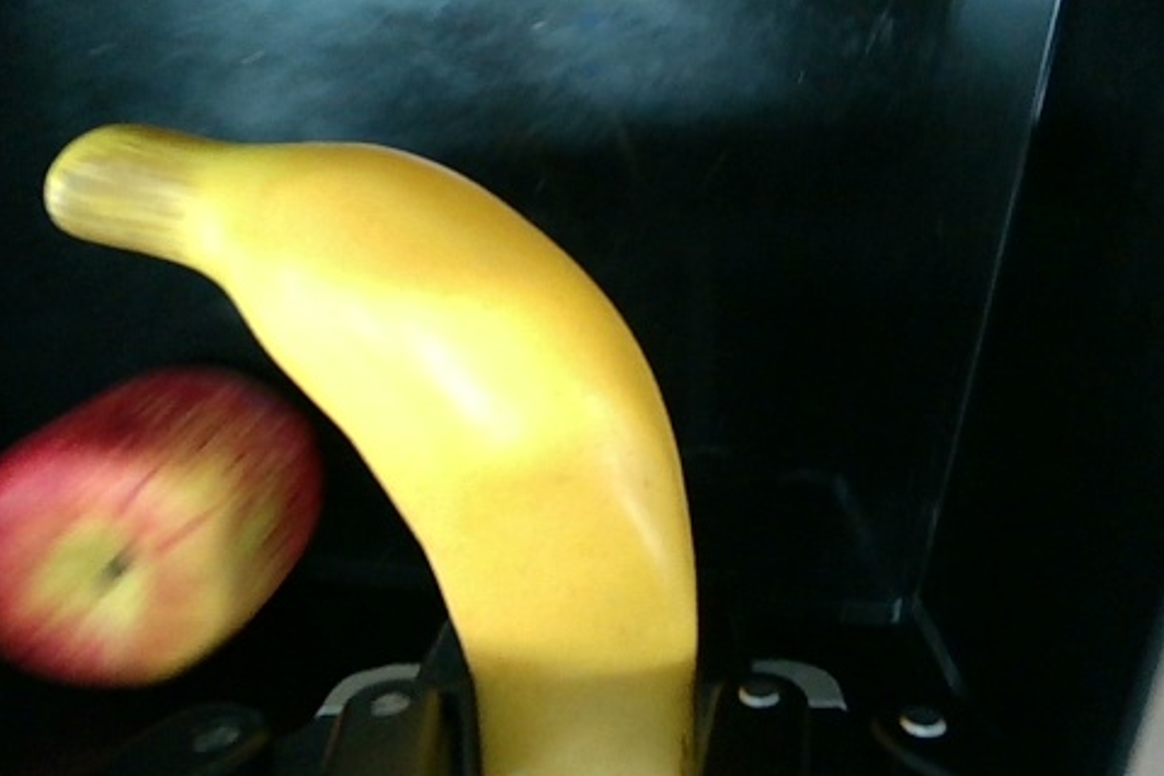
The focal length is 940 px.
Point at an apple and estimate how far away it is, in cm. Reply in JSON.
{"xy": [132, 532], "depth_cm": 21.4}
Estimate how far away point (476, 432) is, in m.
0.117
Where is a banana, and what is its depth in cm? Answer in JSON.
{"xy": [466, 355], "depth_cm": 11.7}
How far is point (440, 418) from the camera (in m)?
0.118
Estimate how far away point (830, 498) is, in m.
0.289
